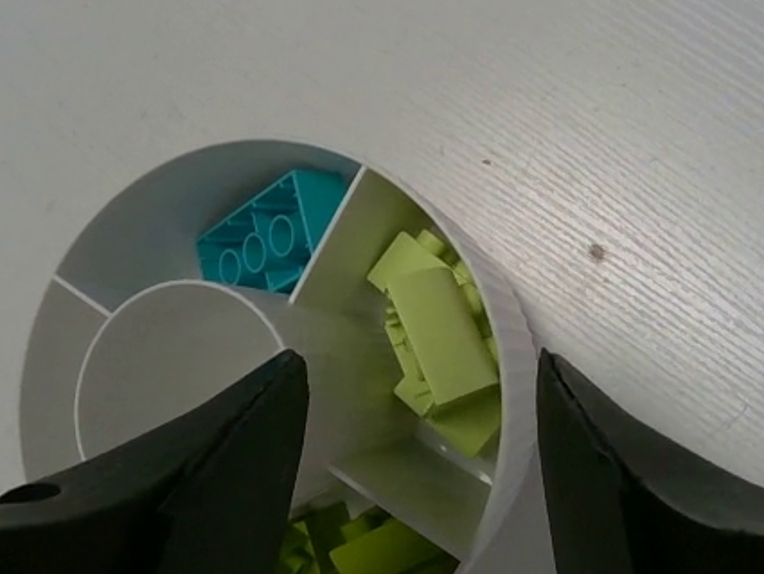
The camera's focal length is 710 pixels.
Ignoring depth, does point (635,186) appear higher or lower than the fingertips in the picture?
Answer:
higher
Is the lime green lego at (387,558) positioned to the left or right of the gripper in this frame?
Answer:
left
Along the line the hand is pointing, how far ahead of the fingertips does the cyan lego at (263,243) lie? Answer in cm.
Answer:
7.1
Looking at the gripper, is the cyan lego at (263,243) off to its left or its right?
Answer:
left
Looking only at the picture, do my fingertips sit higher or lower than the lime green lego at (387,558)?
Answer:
higher
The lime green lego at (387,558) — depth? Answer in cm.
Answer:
19.6
